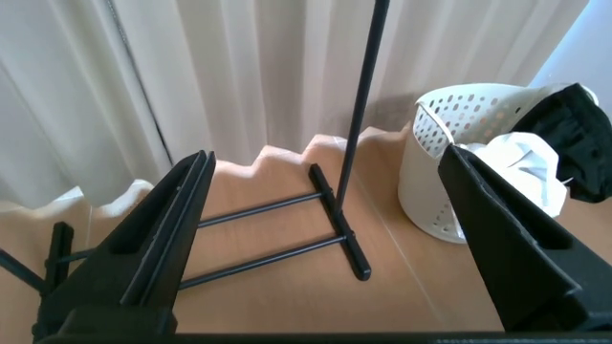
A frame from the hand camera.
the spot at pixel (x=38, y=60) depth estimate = 0.64 meters
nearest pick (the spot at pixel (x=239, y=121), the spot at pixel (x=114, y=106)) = the spot at pixel (x=114, y=106)
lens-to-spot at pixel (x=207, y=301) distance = 0.78 meters
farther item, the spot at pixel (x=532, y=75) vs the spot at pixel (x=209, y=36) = the spot at pixel (x=532, y=75)
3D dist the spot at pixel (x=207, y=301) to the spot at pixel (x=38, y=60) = 0.65 meters
